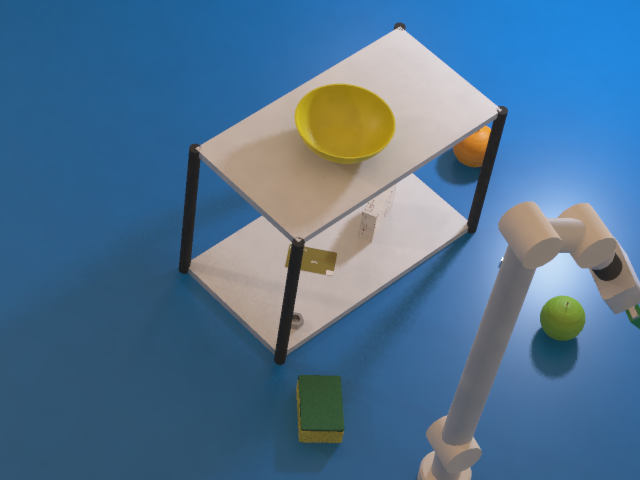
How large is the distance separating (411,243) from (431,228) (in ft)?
0.176

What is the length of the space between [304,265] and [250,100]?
416 millimetres

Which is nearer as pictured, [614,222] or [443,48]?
[614,222]

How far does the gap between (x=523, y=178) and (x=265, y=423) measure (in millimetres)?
752

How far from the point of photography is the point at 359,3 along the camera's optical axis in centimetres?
397.0

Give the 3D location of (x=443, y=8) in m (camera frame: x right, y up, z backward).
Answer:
(0.247, 0.462, -3.988)

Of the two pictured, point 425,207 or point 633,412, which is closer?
point 633,412

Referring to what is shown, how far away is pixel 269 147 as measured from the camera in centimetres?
327.0

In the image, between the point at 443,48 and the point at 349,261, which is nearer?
the point at 349,261

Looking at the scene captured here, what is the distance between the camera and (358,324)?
3.458 m

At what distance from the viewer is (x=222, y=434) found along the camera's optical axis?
3.283 meters

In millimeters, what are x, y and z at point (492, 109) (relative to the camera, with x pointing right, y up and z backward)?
(292, 221, -3381)

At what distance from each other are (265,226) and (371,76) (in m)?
0.352

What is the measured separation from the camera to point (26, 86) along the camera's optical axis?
3729 millimetres

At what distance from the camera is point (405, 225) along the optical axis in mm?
3595

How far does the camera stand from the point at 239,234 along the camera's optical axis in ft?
11.612

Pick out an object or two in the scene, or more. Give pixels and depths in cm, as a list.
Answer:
- card (316, 261): 351.8 cm
- bowl (344, 123): 331.6 cm

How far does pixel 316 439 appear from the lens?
10.773 feet
